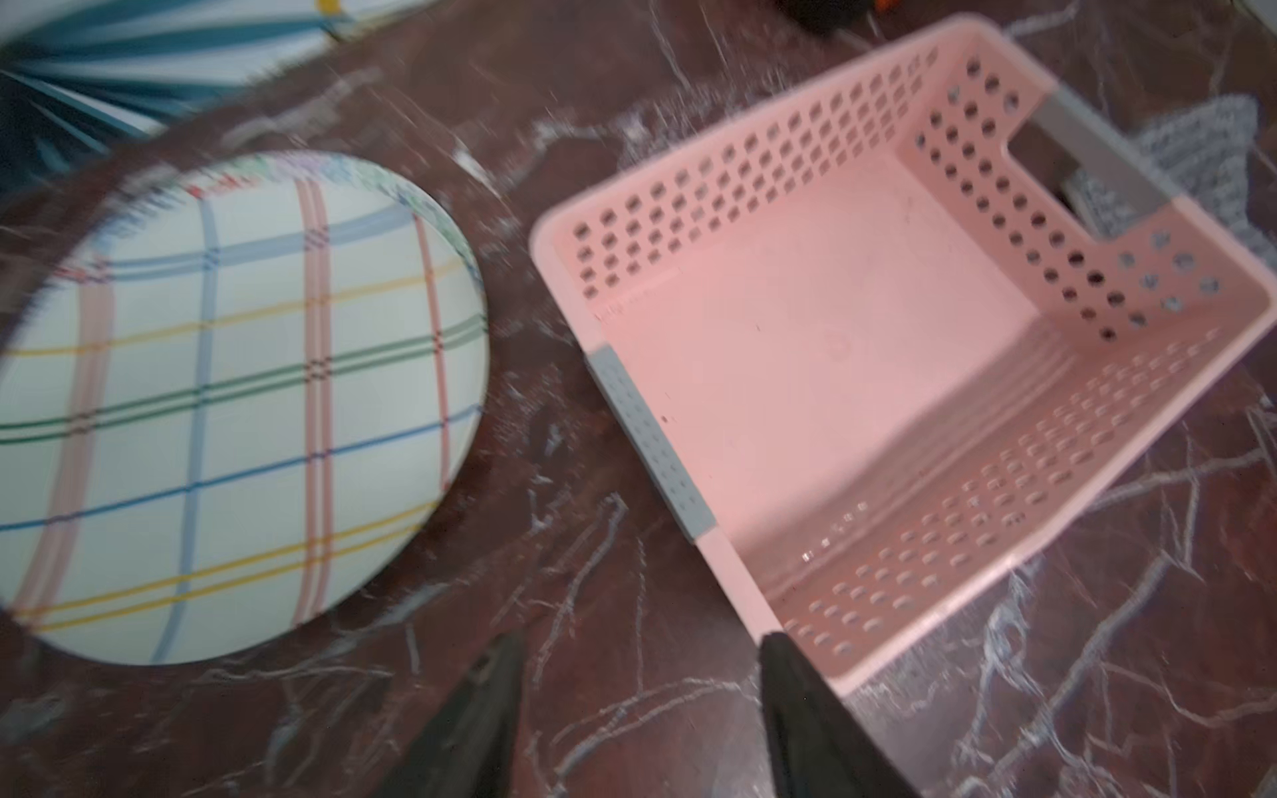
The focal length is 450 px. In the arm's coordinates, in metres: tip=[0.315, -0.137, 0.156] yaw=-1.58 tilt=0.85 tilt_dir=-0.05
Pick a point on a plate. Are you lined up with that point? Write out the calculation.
Plate: at (242, 415)
Spot straight below the gripper: (623, 615)
Gap right in the image ≈ -0.209 m
Gap up in the image ≈ 0.093 m
Image right, in the arm's axes = (cos(yaw), sin(yaw)) = (cos(-1.58), sin(-1.58)) = (-0.009, -1.000)
Image up, in the arm's axes = (-sin(yaw), cos(yaw)) = (1.000, -0.009)
Move = gap right × image right + gap up × image up = -0.209 × (-0.009, -1.000) + 0.093 × (1.000, -0.009) = (0.095, 0.208) m
New position = tip + move = (0.315, -0.137) + (0.095, 0.208) = (0.410, 0.071) m
Distance to move = √(0.095² + 0.208²) = 0.229 m
Lined up (within 0.02 m)? 0.229 ≥ 0.02, so no
